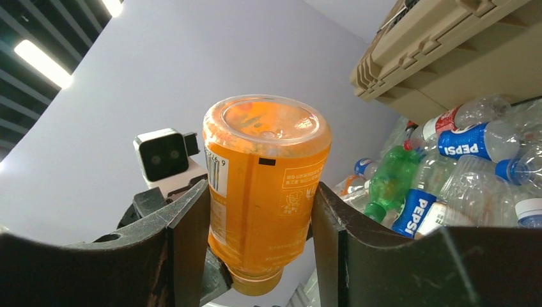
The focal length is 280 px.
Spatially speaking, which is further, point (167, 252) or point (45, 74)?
point (45, 74)

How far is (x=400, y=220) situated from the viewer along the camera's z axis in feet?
1.38

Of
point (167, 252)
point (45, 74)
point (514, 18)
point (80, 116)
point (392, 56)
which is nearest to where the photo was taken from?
point (167, 252)

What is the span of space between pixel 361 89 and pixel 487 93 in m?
0.21

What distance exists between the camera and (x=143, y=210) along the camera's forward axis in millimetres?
210

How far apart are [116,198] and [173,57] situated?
0.42 metres

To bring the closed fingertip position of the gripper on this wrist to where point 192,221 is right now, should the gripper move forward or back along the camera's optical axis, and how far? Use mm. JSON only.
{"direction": "back", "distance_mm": 48}

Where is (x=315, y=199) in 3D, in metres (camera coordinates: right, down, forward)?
(0.017, 0.021, 0.123)

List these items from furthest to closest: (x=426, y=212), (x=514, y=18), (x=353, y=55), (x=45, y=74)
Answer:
1. (x=45, y=74)
2. (x=353, y=55)
3. (x=426, y=212)
4. (x=514, y=18)

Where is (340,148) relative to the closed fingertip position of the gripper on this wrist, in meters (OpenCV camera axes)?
(0.195, -0.031, 0.660)

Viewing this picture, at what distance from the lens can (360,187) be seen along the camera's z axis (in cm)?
62.8

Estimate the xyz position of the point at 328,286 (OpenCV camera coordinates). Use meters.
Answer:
(0.018, 0.047, 0.096)

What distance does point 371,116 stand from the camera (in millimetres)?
834

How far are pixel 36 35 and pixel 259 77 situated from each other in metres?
2.11

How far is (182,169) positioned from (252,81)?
0.57 m

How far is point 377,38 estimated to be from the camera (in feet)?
1.73

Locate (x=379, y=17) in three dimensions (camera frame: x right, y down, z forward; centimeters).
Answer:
(28.2, -36.7, 75.1)

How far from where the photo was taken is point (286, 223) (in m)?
0.12

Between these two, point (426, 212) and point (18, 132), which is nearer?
point (426, 212)

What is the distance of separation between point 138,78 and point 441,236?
0.87 m

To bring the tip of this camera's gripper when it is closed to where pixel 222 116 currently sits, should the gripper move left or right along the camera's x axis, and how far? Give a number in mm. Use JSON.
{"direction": "left", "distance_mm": 19}

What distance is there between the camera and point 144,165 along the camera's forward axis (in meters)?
0.25

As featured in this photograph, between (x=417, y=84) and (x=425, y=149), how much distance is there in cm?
11.6

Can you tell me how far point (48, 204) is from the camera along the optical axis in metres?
0.72

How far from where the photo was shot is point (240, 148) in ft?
0.35

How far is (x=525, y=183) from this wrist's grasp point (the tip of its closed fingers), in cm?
31.1

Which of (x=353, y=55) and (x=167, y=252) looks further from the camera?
(x=353, y=55)
